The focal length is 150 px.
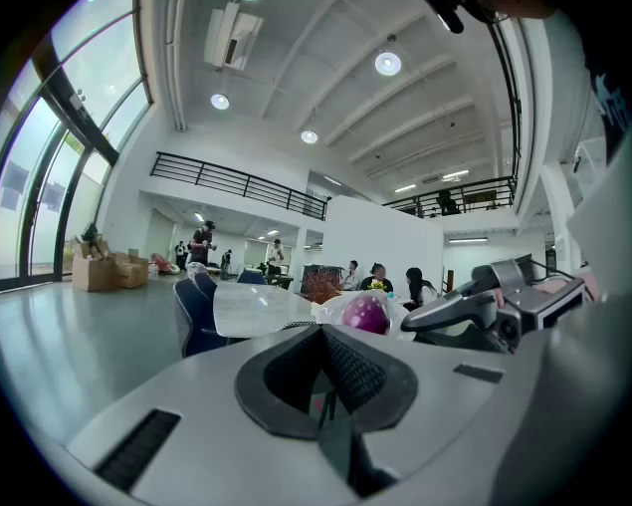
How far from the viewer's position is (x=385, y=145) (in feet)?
15.100

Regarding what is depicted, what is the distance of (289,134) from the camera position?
4523 millimetres

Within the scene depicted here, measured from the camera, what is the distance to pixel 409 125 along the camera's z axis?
336.2 centimetres

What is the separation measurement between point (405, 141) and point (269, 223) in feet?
18.487

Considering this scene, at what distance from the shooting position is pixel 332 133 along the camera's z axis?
4.574 metres

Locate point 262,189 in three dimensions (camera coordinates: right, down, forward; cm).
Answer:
(-167.7, -197.5, 434.5)

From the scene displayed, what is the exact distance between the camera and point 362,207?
3845mm

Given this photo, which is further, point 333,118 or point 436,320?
point 333,118

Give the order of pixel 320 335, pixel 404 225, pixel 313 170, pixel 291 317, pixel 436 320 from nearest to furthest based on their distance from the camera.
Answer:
1. pixel 320 335
2. pixel 436 320
3. pixel 291 317
4. pixel 404 225
5. pixel 313 170

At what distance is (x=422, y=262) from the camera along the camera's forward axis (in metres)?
2.750

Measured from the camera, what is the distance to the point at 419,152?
4230mm

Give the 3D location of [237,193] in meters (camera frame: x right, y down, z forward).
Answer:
(-2.377, -1.792, 4.078)

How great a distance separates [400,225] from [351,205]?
4.865 feet

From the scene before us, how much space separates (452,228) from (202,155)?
7.574 m

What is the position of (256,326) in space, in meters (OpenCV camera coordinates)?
(-0.248, 0.304, 0.565)

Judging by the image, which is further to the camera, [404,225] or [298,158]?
[298,158]

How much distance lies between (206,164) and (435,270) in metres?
6.443

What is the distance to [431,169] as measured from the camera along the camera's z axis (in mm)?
4755

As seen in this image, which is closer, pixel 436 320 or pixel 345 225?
pixel 436 320

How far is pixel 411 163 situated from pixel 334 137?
3204 mm

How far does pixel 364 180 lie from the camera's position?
250.90 inches

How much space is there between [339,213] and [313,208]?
142.2cm

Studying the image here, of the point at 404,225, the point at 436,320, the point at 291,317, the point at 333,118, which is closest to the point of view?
the point at 436,320
